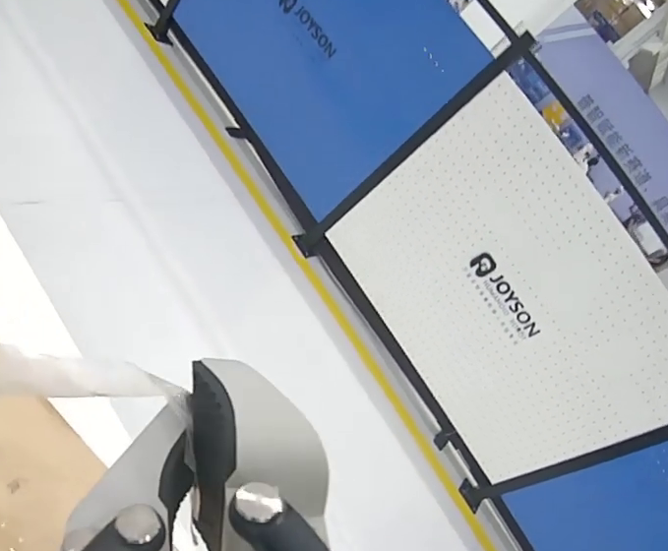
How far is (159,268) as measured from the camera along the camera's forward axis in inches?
58.06

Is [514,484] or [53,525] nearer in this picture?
[53,525]

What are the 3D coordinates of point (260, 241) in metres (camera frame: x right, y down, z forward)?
(-0.306, -0.117, 1.993)

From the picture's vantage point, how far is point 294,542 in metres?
0.071

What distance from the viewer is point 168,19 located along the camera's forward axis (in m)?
2.402

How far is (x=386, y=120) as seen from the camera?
214.0cm

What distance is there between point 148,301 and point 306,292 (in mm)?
803

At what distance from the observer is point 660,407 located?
1.946m

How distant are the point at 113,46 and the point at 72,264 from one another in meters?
1.287

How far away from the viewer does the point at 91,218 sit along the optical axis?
1.386 m

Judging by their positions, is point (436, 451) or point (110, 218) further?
point (436, 451)

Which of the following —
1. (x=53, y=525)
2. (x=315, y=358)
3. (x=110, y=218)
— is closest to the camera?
(x=53, y=525)

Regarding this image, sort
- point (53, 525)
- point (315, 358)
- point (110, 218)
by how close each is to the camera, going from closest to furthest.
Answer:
1. point (53, 525)
2. point (110, 218)
3. point (315, 358)

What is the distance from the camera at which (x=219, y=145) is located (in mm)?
2210

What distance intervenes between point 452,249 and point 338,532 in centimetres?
120.1

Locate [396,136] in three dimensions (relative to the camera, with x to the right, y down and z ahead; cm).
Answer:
(23.3, -52.7, 213.4)

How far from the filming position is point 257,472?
0.086 m

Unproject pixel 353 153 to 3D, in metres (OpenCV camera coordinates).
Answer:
(0.067, -0.485, 2.195)

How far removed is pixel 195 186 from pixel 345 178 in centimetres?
66.5

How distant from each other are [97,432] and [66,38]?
1.965 metres

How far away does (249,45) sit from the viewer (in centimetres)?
229.7

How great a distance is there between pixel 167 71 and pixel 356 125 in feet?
3.026
